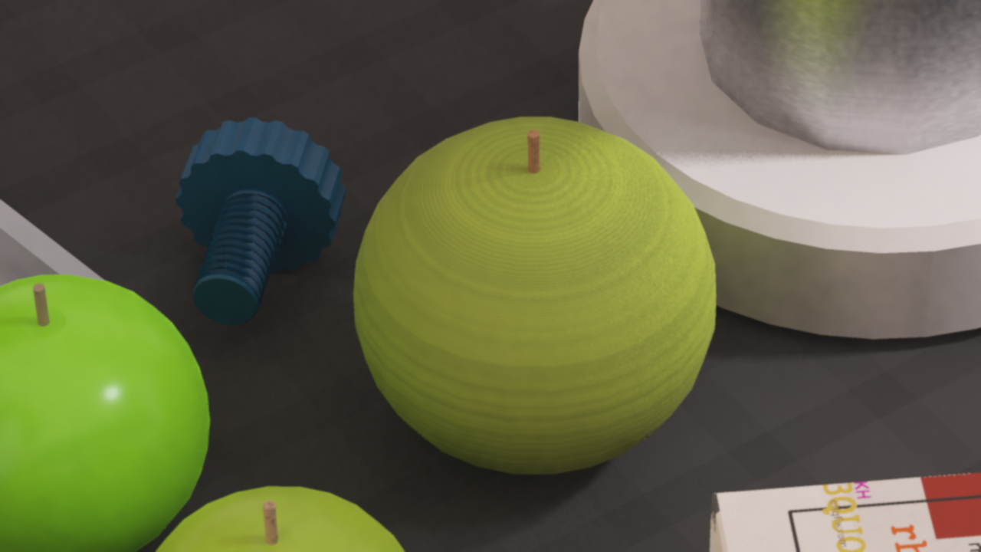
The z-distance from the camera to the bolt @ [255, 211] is 81.1 cm.
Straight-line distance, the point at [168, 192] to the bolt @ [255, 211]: 5.2 cm.
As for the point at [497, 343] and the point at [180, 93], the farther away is the point at [180, 93].
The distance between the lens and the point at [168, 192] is 85.6 cm.
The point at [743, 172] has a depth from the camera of 80.5 cm.
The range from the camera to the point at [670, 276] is 74.6 cm.
